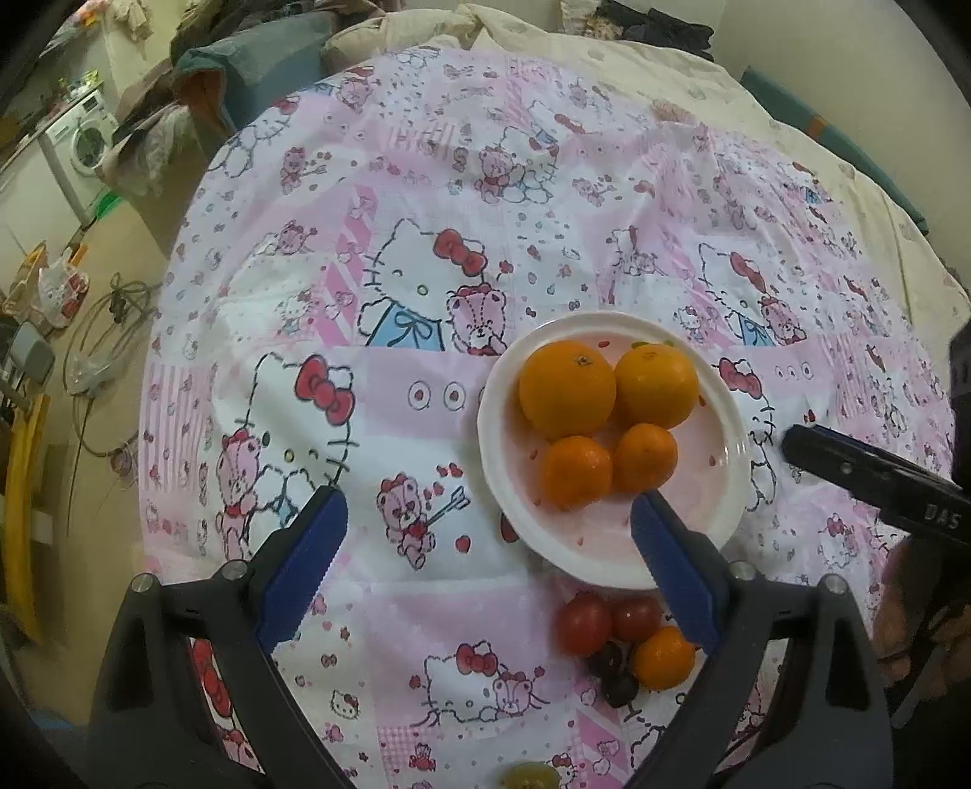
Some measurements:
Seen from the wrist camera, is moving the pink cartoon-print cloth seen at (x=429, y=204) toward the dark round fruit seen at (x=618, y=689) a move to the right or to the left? right
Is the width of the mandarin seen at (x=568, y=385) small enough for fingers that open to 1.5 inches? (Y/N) N
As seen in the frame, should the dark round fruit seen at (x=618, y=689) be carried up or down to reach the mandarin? up
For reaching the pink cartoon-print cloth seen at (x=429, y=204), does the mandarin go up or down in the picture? up
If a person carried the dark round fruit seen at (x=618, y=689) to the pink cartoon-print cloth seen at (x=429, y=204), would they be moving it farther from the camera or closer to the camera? farther
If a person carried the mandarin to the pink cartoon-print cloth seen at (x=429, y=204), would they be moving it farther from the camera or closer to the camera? farther
